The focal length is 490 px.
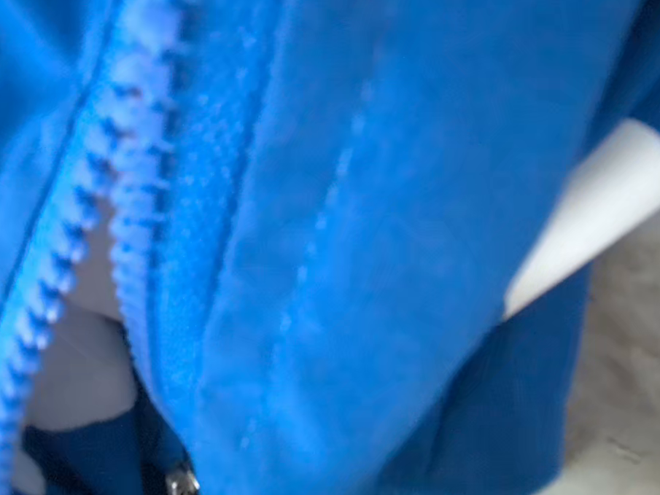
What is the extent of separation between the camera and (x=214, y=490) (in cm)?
7.1

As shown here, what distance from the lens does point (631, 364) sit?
10.1 centimetres

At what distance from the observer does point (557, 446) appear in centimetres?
10.4

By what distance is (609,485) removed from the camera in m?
0.101

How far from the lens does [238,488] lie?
0.231 ft

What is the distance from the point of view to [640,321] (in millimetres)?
101

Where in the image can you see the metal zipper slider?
[181,488]

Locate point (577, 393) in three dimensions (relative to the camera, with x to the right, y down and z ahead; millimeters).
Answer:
(44, 25, 104)

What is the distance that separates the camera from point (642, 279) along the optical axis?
0.102 m

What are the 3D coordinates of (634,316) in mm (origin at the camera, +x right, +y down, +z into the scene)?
(52, 11, 102)

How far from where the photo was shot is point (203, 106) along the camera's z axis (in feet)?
0.151
